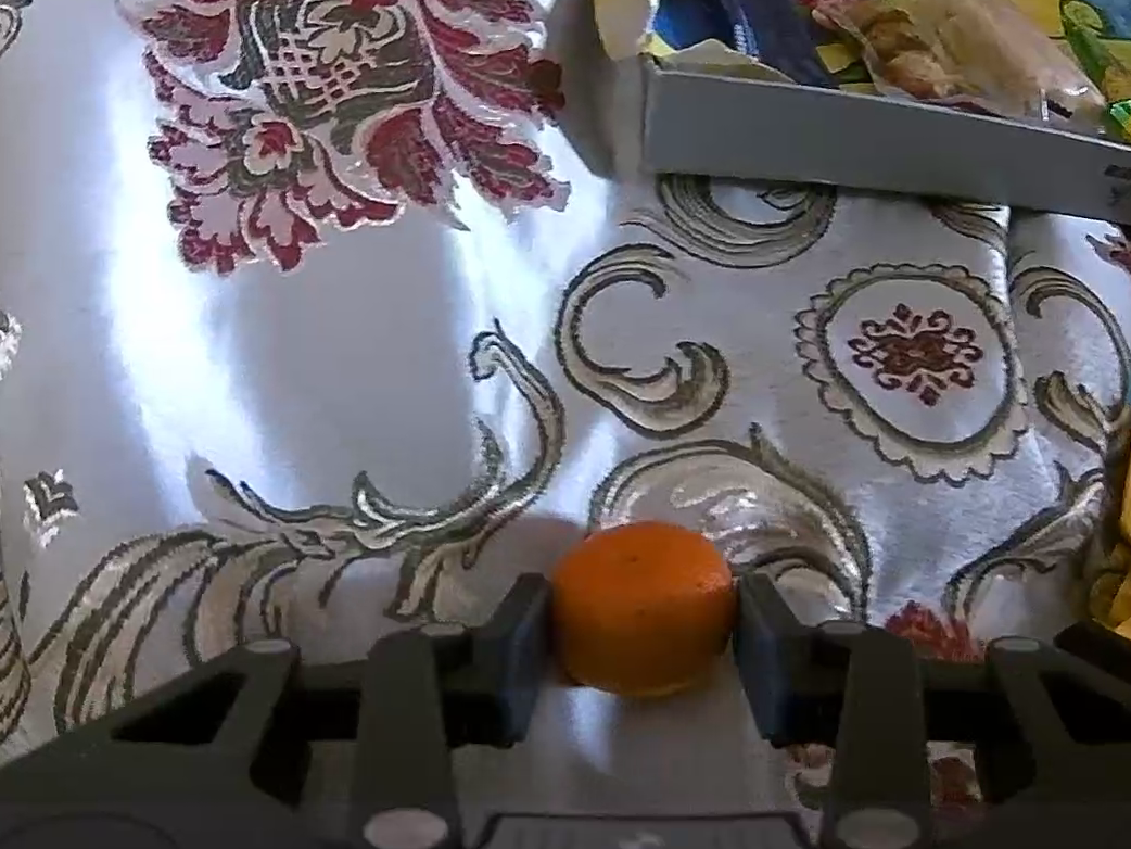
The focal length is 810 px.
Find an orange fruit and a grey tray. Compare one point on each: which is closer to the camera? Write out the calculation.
Orange fruit: pixel (645, 605), depth ≈ 13.3 cm
Grey tray: pixel (704, 125), depth ≈ 23.1 cm
Comparison: 13.3 < 23.1
Closer to the camera: orange fruit
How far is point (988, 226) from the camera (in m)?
0.239
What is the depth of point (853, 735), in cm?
7.5
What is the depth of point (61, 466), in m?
0.113
